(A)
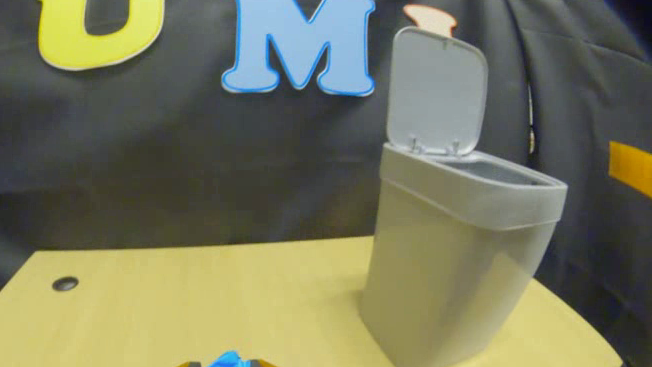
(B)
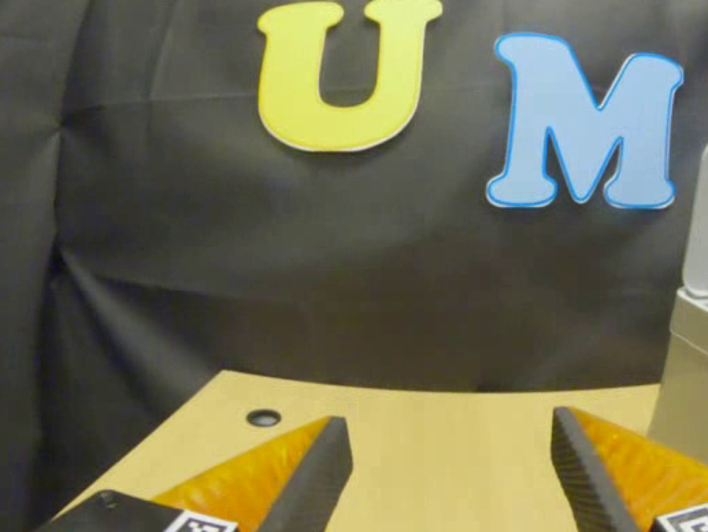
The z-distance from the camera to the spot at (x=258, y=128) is 0.656 m.
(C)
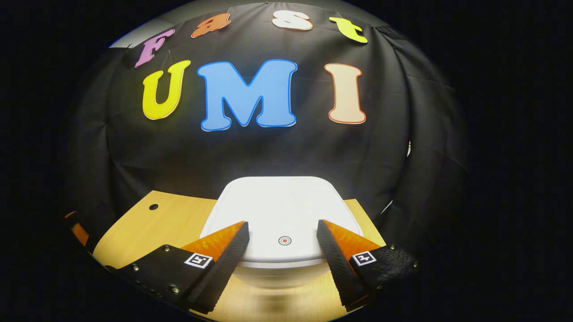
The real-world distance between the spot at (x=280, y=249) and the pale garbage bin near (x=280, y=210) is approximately 0.075 m.
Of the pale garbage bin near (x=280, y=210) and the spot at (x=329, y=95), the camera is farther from the spot at (x=329, y=95).
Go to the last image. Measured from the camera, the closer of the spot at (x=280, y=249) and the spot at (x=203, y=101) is the spot at (x=280, y=249).
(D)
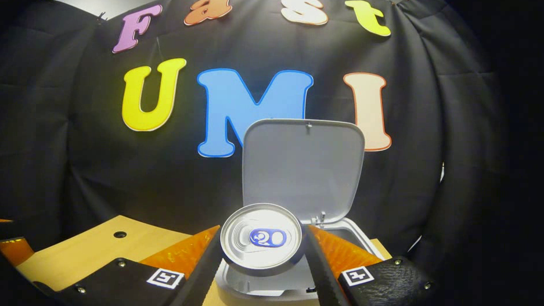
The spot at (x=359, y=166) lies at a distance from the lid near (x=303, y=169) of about 0.102 m.
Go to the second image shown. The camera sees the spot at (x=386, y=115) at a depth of 0.625 m.
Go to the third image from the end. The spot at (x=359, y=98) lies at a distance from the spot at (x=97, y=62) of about 0.553 m.
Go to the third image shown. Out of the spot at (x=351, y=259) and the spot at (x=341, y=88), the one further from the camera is the spot at (x=341, y=88).
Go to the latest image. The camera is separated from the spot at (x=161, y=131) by 0.535 m.
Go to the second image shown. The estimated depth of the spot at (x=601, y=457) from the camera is 0.094 m.
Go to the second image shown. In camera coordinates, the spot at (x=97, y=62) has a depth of 0.674 m.
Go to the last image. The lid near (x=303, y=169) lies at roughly 0.288 m from the camera.
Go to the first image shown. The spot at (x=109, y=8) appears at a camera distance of 0.403 m.
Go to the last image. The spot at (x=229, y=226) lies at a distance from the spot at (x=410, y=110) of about 0.720 m.
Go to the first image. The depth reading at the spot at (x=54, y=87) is 0.398 m.
